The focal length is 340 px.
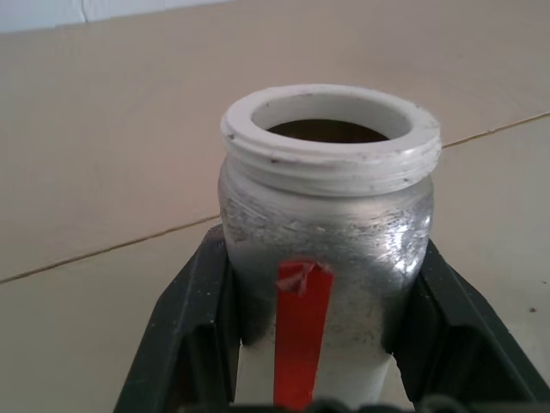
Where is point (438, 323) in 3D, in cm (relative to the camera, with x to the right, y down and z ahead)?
(2.9, 2.1, 6.1)

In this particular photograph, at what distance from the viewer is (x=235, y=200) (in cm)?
6.1

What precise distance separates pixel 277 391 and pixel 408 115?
65 mm

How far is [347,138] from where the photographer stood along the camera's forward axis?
2.93 inches

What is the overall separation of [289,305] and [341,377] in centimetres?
2.5

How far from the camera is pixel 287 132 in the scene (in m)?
0.073

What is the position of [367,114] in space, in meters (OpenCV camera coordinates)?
(0.019, -0.020, 0.071)

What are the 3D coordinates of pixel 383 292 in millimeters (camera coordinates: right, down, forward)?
(20, 16, 63)

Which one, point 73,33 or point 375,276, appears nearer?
point 375,276

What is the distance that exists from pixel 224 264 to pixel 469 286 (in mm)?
49

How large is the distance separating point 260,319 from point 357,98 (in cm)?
5.0

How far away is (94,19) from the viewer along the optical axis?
1.474 ft

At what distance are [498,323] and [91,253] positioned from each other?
7.39 inches

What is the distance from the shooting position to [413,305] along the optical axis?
68mm

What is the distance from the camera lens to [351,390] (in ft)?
0.255

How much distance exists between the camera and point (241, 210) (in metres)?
0.060

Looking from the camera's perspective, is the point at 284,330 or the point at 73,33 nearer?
the point at 284,330

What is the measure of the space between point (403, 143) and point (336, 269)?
0.024 meters

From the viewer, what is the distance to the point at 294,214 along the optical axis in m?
0.056

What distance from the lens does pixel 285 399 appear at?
2.99 inches
